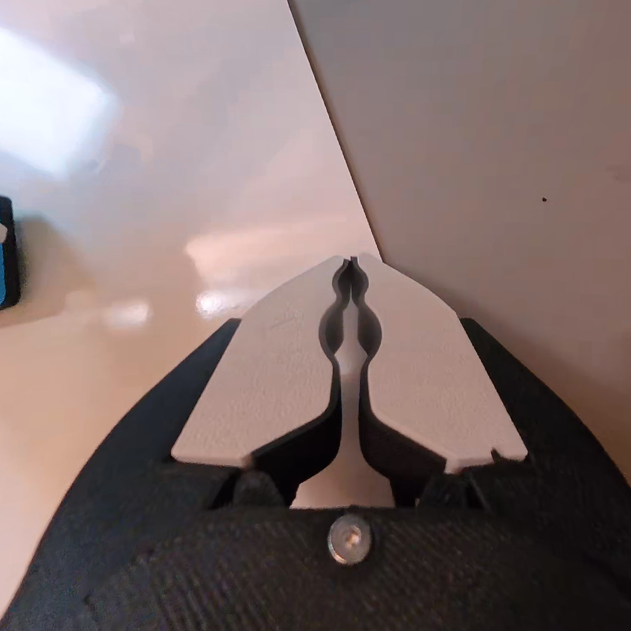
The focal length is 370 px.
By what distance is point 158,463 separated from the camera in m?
0.068

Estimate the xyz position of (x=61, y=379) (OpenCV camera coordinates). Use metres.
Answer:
(-0.105, 0.026, 0.171)

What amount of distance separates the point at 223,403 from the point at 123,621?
0.034 meters

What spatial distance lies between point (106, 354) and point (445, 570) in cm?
15.9

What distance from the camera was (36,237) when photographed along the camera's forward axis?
0.178m

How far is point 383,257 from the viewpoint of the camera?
0.477 ft

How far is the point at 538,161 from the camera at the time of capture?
0.133m

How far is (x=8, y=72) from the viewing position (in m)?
0.186

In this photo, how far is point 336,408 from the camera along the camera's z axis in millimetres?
75

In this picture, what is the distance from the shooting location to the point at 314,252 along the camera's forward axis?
15.1cm

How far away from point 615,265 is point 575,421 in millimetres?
94

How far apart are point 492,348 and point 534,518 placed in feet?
0.124

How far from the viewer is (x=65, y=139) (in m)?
0.178

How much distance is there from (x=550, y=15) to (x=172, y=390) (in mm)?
195

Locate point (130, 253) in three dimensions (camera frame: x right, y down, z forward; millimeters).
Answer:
(-78, -28, 168)

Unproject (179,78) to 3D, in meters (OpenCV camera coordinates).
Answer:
(-0.061, -0.109, 0.167)

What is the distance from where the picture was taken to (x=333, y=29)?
0.153 meters
